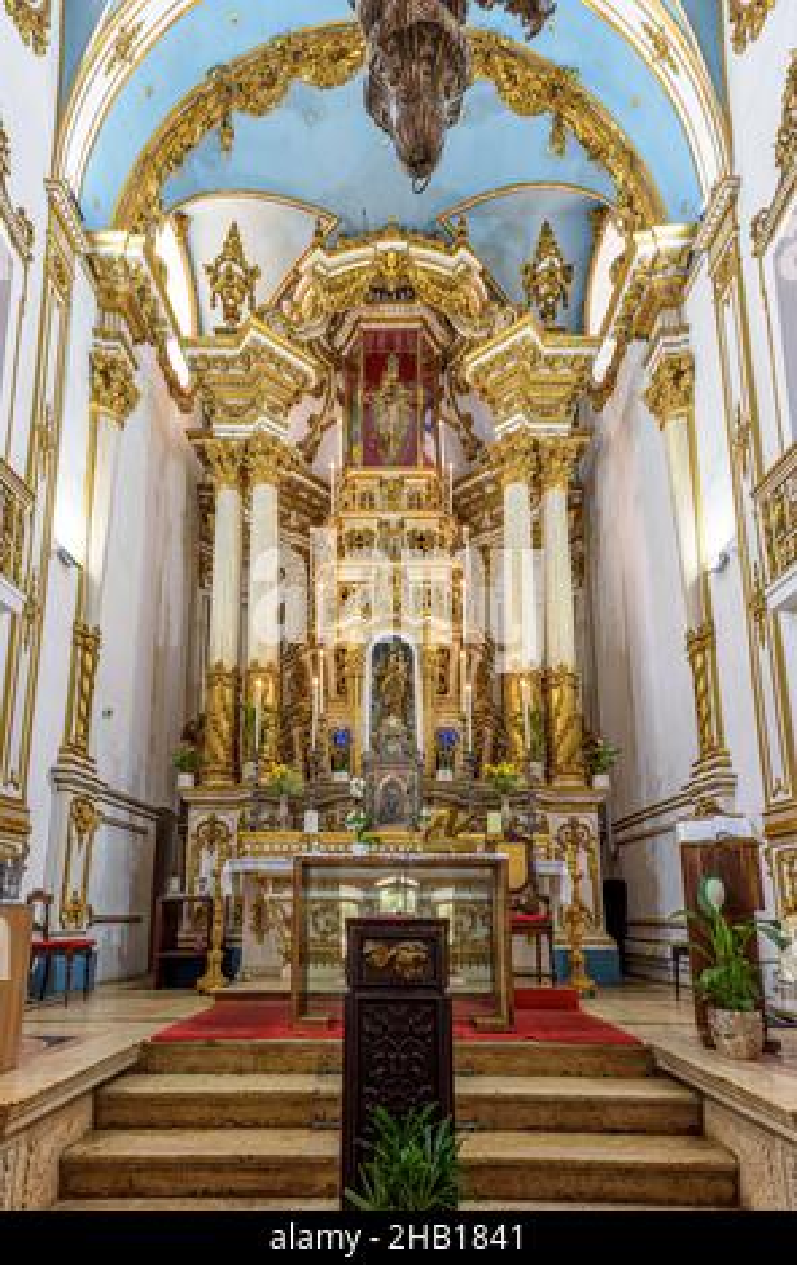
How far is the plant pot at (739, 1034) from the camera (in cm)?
447.9
